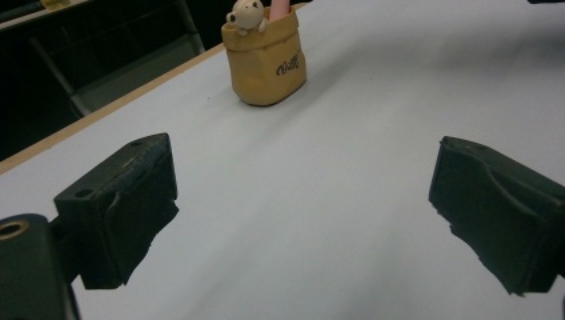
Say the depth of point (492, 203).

72mm

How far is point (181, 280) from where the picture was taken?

168mm

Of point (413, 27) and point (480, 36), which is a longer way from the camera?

point (413, 27)

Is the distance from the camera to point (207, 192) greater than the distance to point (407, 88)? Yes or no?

no

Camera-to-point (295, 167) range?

223mm

